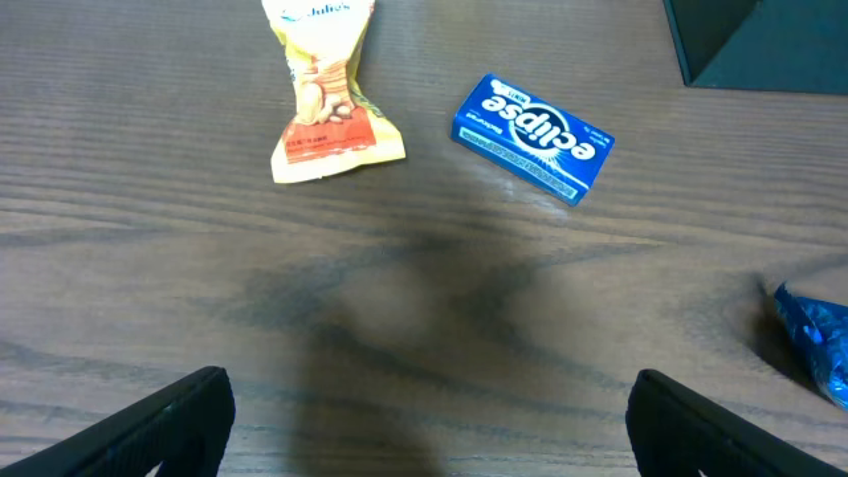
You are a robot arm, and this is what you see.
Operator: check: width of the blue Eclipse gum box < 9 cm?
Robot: Yes.
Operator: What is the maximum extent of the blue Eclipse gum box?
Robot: 7 cm.
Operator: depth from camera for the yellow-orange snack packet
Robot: 21 cm.
